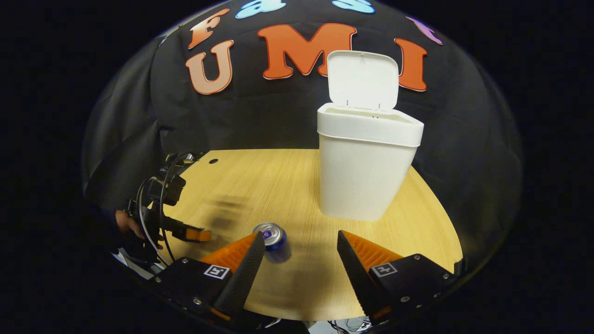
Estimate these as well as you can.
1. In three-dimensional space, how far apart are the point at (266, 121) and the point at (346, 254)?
61.8 cm
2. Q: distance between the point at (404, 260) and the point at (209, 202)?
47.7 cm
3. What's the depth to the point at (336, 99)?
33.0 cm
